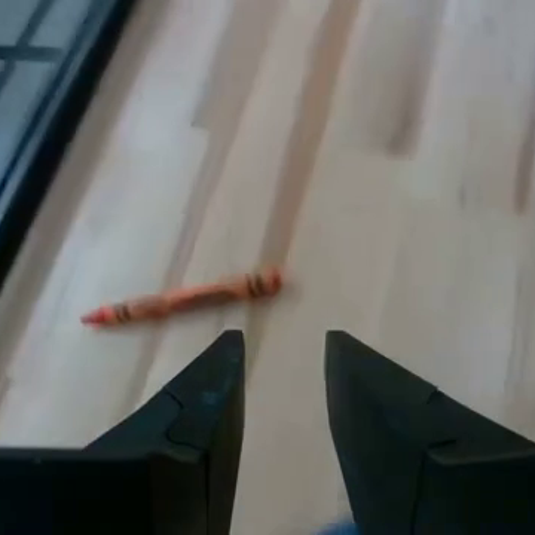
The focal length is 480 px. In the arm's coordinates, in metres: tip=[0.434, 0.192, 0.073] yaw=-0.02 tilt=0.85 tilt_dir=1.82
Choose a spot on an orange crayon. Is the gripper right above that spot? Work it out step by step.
Orange crayon: at (182, 299)
Spot straight below the gripper: (338, 414)
Offset right in the image ≈ -0.062 m
Offset up in the image ≈ 0.050 m
Image right, in the arm's axes = (cos(yaw), sin(yaw)) = (cos(-0.02), sin(-0.02)) = (1.000, -0.020)
Image up, in the arm's axes = (-sin(yaw), cos(yaw)) = (0.020, 1.000)
Move = offset right * image right + offset up * image up = -0.062 * (1.000, -0.020) + 0.050 * (0.020, 1.000) = (-0.061, 0.051) m
Target = tip + move = (0.434, 0.192) + (-0.061, 0.051) = (0.373, 0.243) m
Length of the move = sqrt((-0.061)^2 + 0.051^2) = 0.080 m
Lined up (within 0.02 m)? 0.080 >= 0.02, so no
